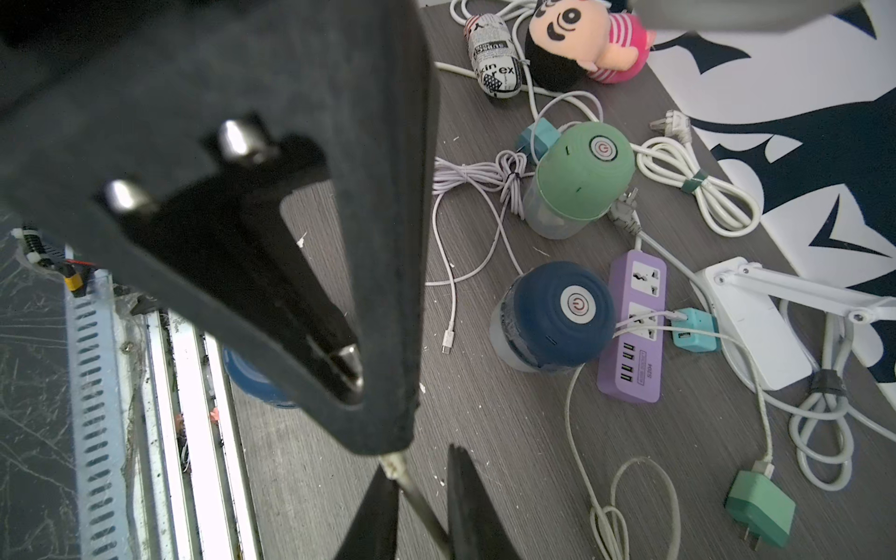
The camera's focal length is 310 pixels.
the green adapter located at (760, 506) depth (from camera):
29.9 cm
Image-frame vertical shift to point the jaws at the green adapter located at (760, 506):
down
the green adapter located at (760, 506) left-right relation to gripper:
right
